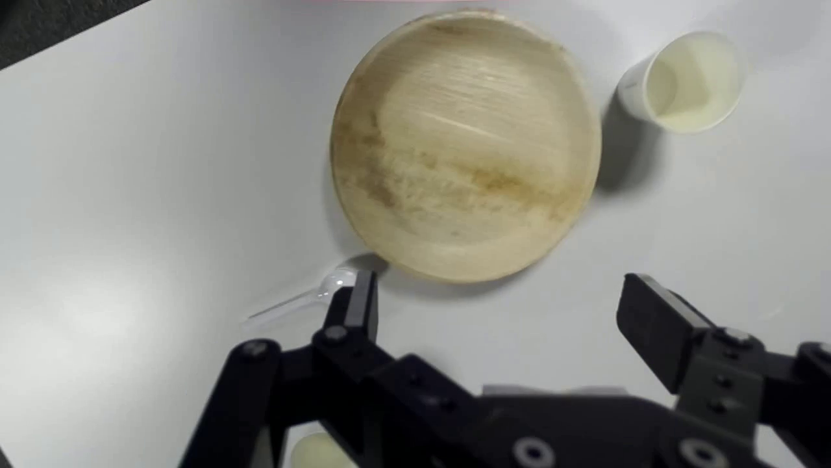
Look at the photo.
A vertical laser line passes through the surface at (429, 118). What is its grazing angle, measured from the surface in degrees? 83°.
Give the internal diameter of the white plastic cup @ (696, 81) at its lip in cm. 7.2 cm.
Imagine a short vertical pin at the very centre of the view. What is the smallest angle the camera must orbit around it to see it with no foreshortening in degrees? 75°.
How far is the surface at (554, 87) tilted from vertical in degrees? 63°.
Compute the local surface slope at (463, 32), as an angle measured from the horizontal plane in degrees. 38°.
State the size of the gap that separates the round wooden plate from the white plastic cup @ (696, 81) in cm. 2.5 cm.
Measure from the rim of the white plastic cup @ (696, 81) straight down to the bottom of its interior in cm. 7.8 cm.
